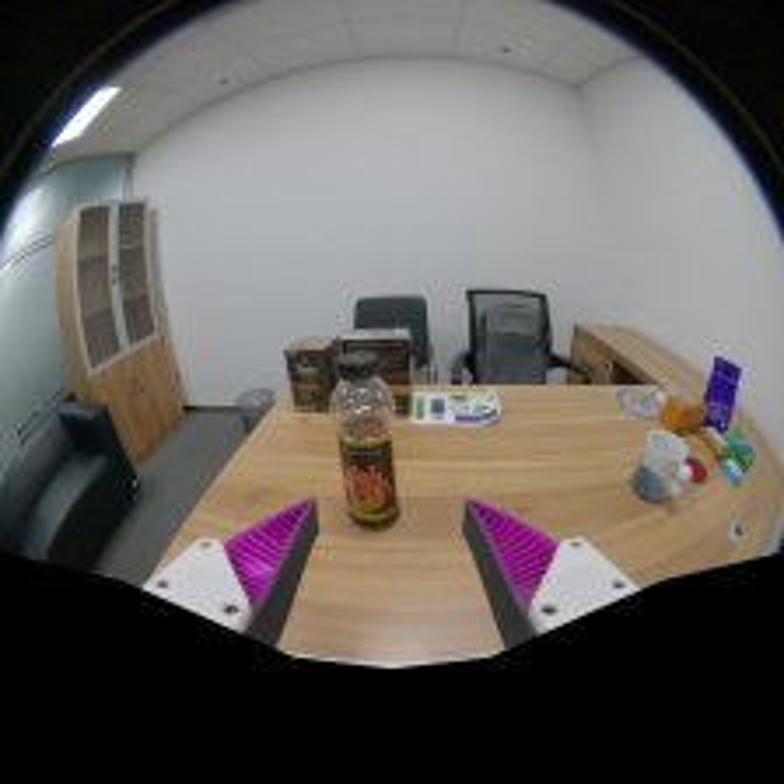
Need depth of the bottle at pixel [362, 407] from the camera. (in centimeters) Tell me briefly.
Maybe 30.9 centimetres.

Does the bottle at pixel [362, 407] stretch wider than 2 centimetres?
Yes.

